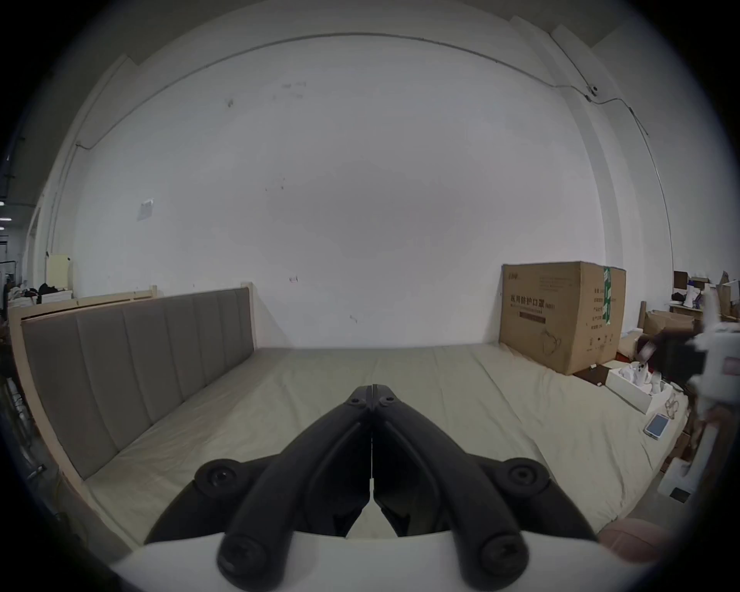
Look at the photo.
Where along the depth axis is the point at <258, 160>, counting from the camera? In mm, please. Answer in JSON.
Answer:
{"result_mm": 1093}
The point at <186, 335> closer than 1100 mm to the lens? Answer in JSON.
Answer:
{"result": true}
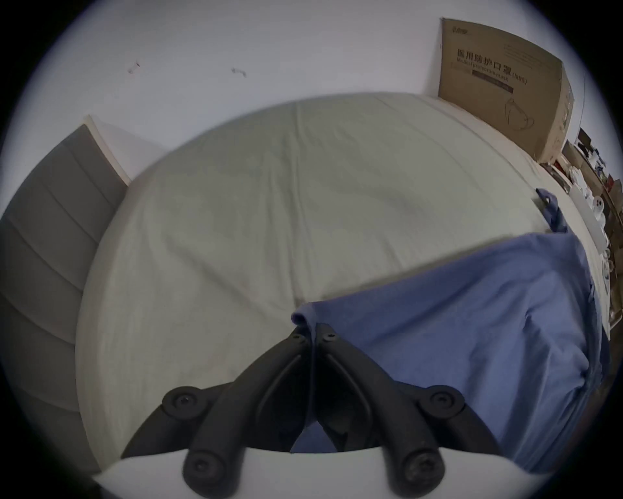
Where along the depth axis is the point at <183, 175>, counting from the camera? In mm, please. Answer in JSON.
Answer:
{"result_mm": 372}
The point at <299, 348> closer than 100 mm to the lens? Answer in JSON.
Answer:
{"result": true}
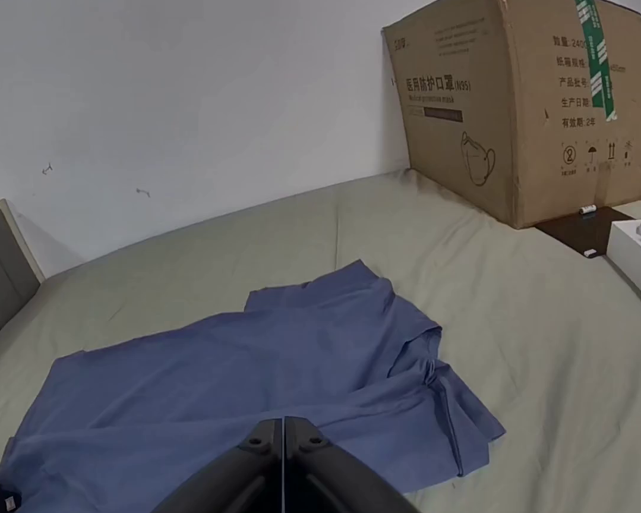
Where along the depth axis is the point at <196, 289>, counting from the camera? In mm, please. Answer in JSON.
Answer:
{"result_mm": 663}
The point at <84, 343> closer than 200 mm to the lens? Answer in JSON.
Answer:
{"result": false}
